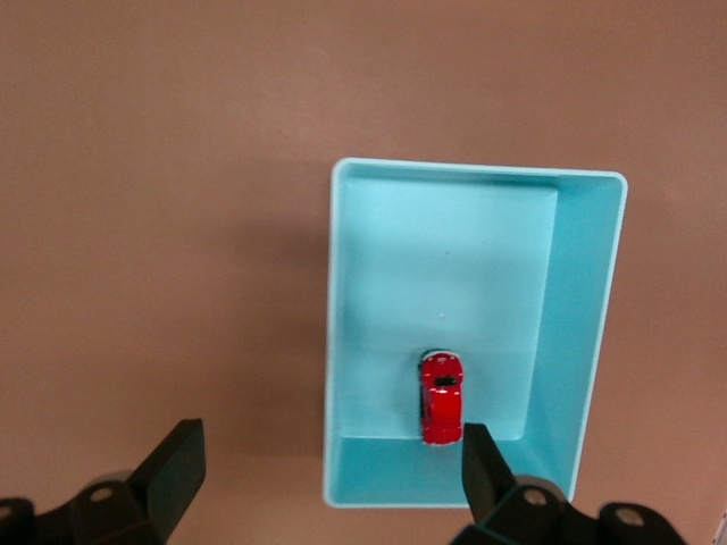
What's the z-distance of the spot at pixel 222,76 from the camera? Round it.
around 0.42 m

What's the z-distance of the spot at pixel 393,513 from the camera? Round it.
around 0.53 m

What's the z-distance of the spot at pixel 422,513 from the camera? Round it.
around 0.53 m

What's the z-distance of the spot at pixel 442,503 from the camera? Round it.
around 0.41 m

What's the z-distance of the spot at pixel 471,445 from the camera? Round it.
around 0.13 m

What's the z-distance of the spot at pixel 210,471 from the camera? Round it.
around 0.51 m

